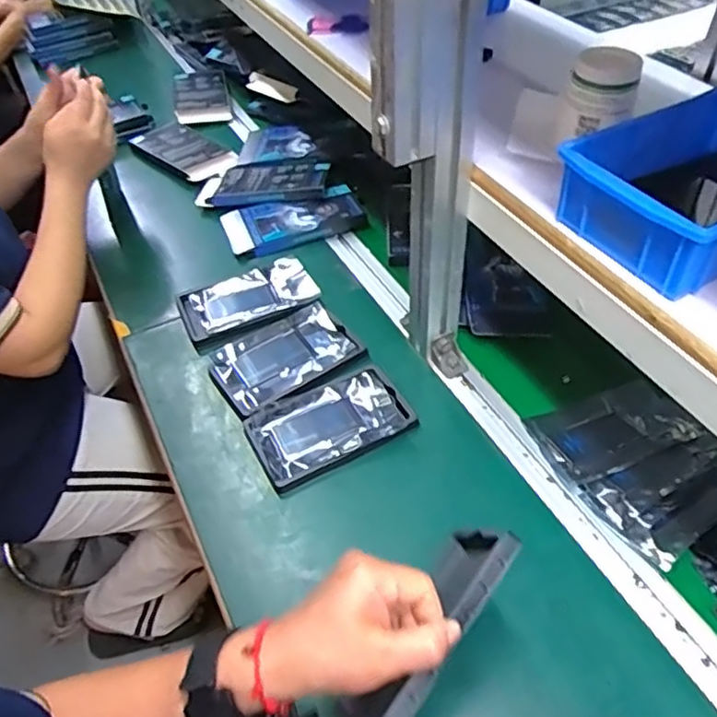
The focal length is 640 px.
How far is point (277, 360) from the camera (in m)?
0.715
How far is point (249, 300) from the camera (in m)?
0.781
